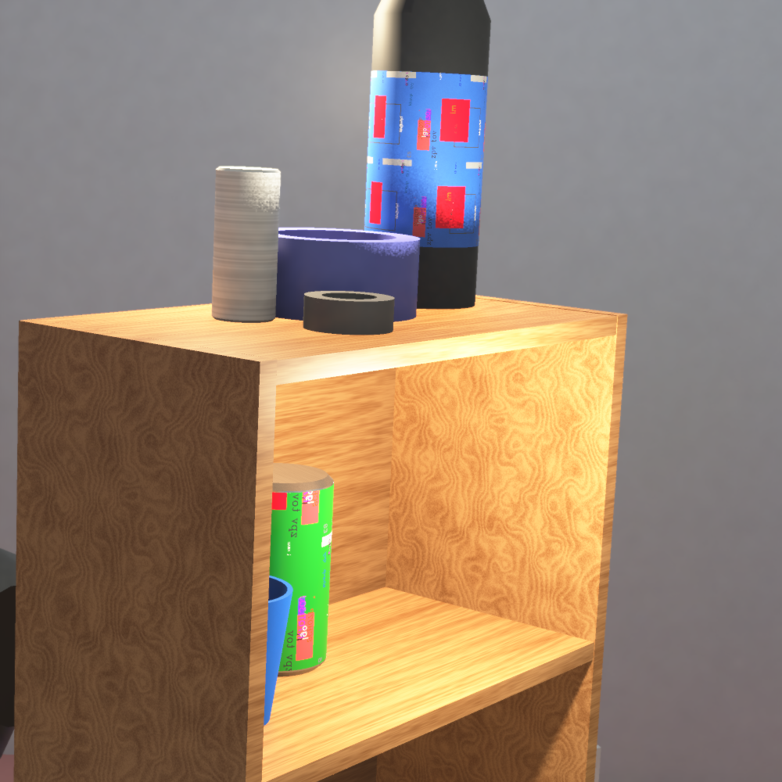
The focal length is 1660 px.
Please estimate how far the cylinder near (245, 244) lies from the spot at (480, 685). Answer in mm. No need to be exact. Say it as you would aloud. three hundred eight millimetres
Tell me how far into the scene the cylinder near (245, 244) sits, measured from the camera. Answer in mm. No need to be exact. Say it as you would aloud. nine hundred fifty-three millimetres
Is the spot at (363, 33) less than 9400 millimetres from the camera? yep
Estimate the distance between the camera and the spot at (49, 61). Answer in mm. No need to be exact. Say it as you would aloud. three thousand nine hundred forty-six millimetres
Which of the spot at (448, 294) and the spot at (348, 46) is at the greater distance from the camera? the spot at (348, 46)
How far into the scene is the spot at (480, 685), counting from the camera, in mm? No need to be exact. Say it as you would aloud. one thousand twenty-six millimetres
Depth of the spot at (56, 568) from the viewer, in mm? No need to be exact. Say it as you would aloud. nine hundred twenty-three millimetres
